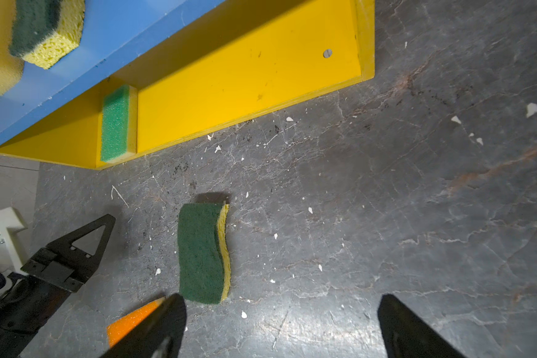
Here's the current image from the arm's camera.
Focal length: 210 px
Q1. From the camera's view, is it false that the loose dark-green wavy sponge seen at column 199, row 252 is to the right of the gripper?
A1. yes

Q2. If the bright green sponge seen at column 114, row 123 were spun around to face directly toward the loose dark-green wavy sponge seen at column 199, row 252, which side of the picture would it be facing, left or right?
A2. right

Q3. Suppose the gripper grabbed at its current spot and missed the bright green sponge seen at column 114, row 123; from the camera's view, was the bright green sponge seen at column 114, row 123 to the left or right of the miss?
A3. left

